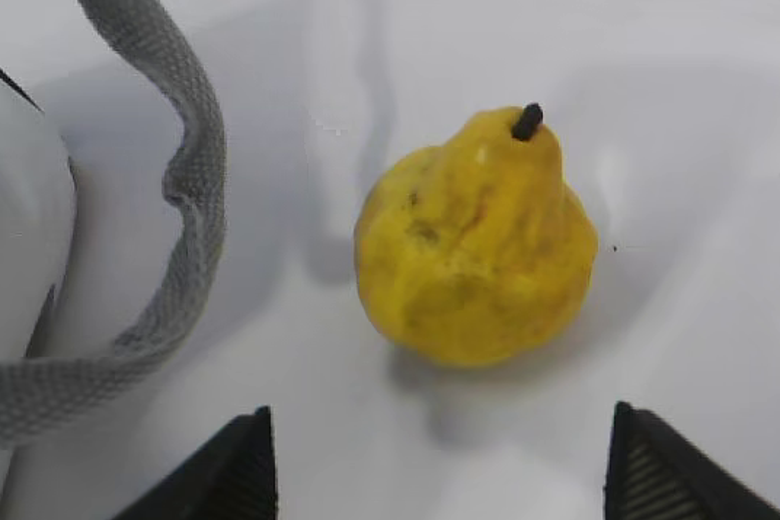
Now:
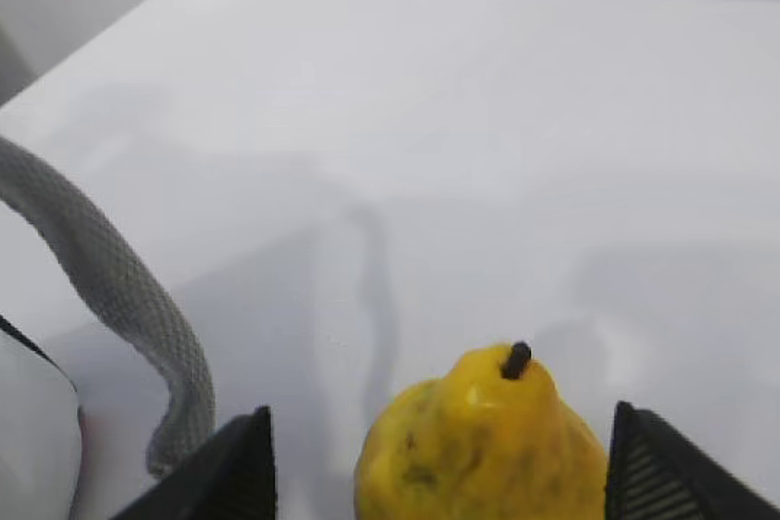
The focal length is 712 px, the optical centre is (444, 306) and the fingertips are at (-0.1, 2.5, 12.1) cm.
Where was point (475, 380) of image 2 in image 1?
[484, 140]
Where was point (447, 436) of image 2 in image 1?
[453, 192]
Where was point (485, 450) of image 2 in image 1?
[487, 208]
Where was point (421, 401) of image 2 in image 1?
[424, 163]
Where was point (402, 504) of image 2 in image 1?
[403, 256]
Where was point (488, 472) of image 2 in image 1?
[487, 229]
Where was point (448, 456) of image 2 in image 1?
[452, 212]
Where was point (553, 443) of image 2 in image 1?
[551, 207]
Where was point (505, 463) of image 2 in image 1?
[505, 222]
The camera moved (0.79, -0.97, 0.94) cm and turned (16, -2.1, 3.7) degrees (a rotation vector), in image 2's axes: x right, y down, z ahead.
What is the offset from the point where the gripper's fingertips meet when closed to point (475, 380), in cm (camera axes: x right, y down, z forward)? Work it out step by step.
Same point in image 1: (484, 140)
Lens distortion: small
Corrected for the turn = (484, 140) rotated by (-16, 2.1, -3.7) degrees = (505, 338)
Parallax in y = 338 - 380 = -42 px
Pixels from centre = 338 - 306 = 32 px
Depth = (focal length * move down - pixels from centre * move ahead) / parallax = (712 * (-0.97) - 32 * 0.94) / (-42) = (-690.64 - 30.08) / (-42) = -720.72 / (-42) = 17.2 cm
Right of the camera = (x - centre x) * depth / focal length = (475 - 444) * 17.2 / 712 = 0.7 cm
Down from the camera = (y - centre y) * depth / focal length = (380 - 306) * 17.2 / 712 = 1.8 cm
From the fingertips = (right, down, depth) - fingertips = (0.7, 1.8, 17.2) - (-0.1, 2.5, 12.1) = (0.8, -0.7, 5.1) cm
If I closed now, would that point be between the fingertips? no
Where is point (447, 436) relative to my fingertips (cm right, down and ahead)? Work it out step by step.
Same point in image 1: (453, 192)
Lens distortion: small
Corrected for the turn = (453, 192) rotated by (-16, 2.1, -3.7) degrees = (478, 391)
Parallax in y = 391 - 436 = -45 px
Pixels from centre = 391 - 306 = 85 px
Depth = (focal length * move down - pixels from centre * move ahead) / parallax = (712 * (-0.97) - 85 * 0.94) / (-45) = (-690.64 - 79.9) / (-45) = -770.54 / (-45) = 17.1 cm
Right of the camera = (x - centre x) * depth / focal length = (447 - 444) * 17.1 / 712 = 0.1 cm
Down from the camera = (y - centre y) * depth / focal length = (436 - 306) * 17.1 / 712 = 3.1 cm
From the fingertips = (right, down, depth) - fingertips = (0.1, 3.1, 17.1) - (-0.1, 2.5, 12.1) = (0.2, 0.6, 5.0) cm
If I closed now, would that point be between the fingertips? no
